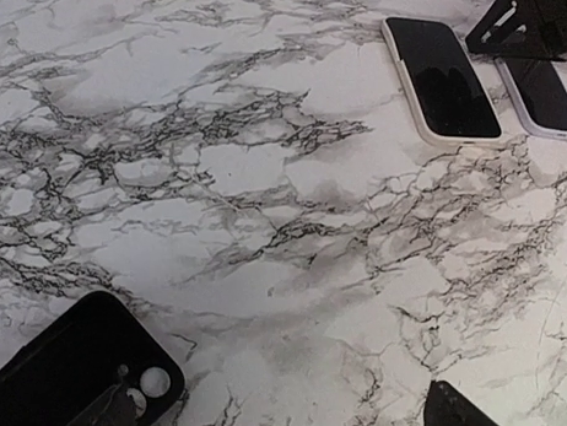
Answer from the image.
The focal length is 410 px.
From where this photo was taken, how far away is the spot at pixel column 7, row 340?
Options: 199mm | 42mm | 19mm | 91mm
-> 199mm
Would you say the spot at pixel column 106, row 262 or the spot at pixel column 455, row 27 is farther from the camera?
Options: the spot at pixel column 106, row 262 | the spot at pixel column 455, row 27
-> the spot at pixel column 455, row 27
Who's closer to the camera, the spot at pixel column 252, row 47 or the spot at pixel column 32, row 318?
Options: the spot at pixel column 252, row 47 | the spot at pixel column 32, row 318
-> the spot at pixel column 32, row 318
